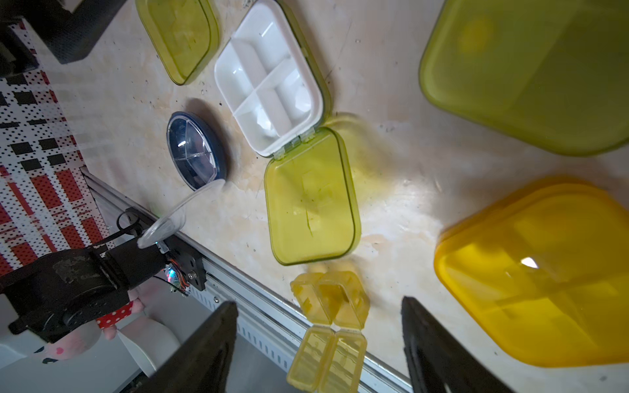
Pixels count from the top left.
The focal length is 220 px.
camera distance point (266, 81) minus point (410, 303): 1.5 inches
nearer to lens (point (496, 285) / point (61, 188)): point (496, 285)
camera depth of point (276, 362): 12.0 inches
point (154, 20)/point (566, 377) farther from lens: point (154, 20)
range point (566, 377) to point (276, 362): 11.6 inches
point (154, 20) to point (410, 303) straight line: 10.3 inches
